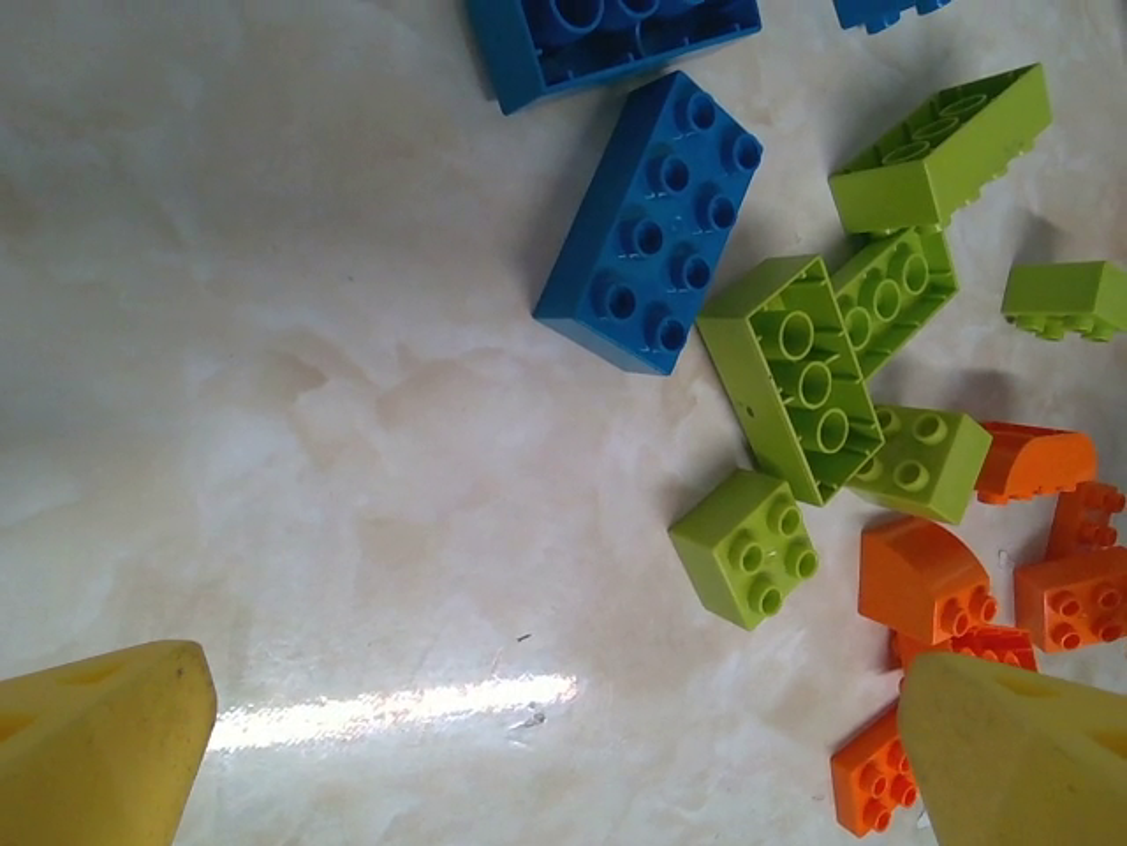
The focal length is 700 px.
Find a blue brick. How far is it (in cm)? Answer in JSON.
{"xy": [627, 286], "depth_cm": 15.3}
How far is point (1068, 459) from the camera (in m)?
0.25
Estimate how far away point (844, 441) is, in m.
0.21
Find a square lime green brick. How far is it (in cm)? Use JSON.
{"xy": [925, 471], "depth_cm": 21.2}
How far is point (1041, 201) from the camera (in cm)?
27.3
